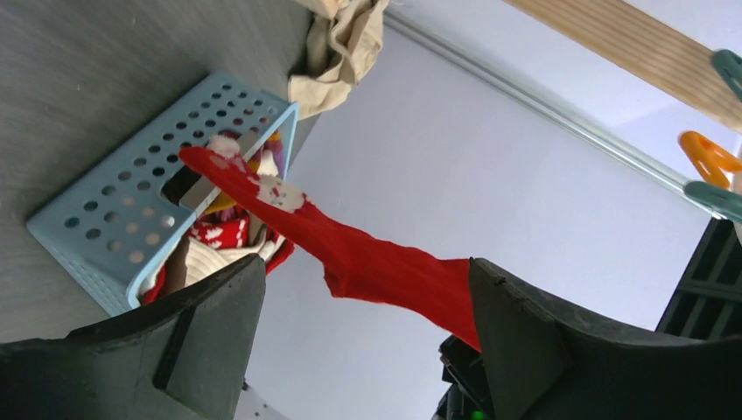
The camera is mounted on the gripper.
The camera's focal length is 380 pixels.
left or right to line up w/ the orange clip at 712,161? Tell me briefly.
From the hand's current position, the orange clip at 712,161 is to the right.
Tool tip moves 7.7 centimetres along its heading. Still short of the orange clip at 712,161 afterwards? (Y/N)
Y
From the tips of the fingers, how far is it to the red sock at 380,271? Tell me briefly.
The distance separating the red sock at 380,271 from the fingertips is 56 millimetres.
